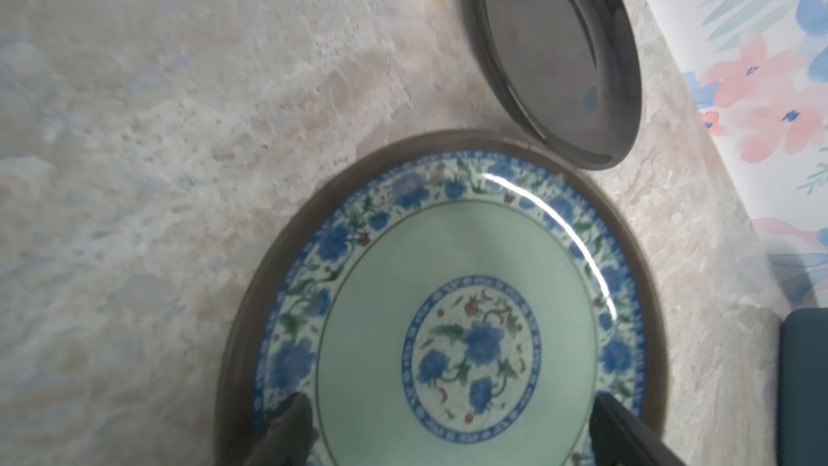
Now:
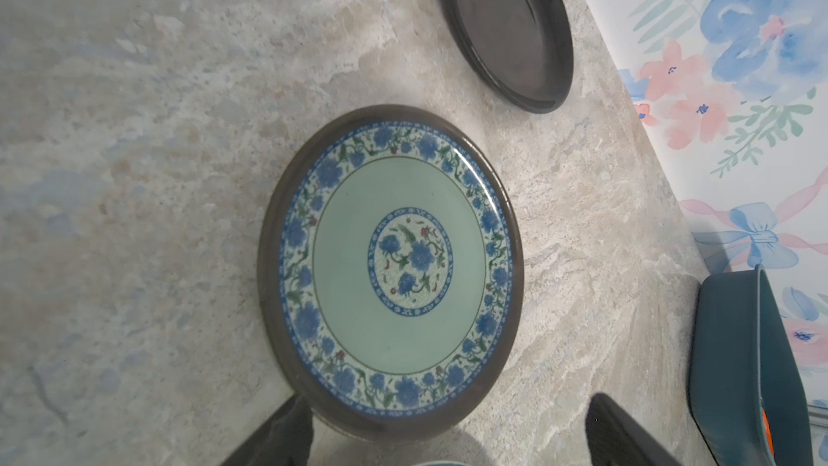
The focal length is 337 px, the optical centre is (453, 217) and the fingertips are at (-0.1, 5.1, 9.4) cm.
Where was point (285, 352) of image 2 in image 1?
out of view
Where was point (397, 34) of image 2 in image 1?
[411, 96]
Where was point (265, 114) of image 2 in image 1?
[208, 279]
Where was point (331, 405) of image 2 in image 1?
out of view
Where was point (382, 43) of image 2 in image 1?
[390, 114]
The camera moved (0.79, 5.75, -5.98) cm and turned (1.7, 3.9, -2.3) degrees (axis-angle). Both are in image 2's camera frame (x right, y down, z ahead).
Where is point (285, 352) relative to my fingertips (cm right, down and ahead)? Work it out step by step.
Match in image 1: out of view, so can't triangulate
Depth by eye ≈ 12.8 cm
Right of the camera ≈ -6.4 cm
Down from the camera ≈ 4.8 cm
Offset = (right, down, depth) - fingertips = (-6.4, 4.8, 12.8) - (-0.1, 5.1, 9.4) = (-6.3, -0.3, 3.4) cm
Between the fingers? no
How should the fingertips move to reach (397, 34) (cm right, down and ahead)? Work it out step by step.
Match in image 1: (411, 96)
Lens distortion: small, but non-square pixels can throw off triangulation
Depth by eye ≈ 19.9 cm
Right of the camera ≈ -3.3 cm
Down from the camera ≈ -10.1 cm
Offset = (right, down, depth) - fingertips = (-3.3, -10.1, 19.9) - (-0.1, 5.1, 9.4) = (-3.2, -15.2, 10.5) cm
Between the fingers? no
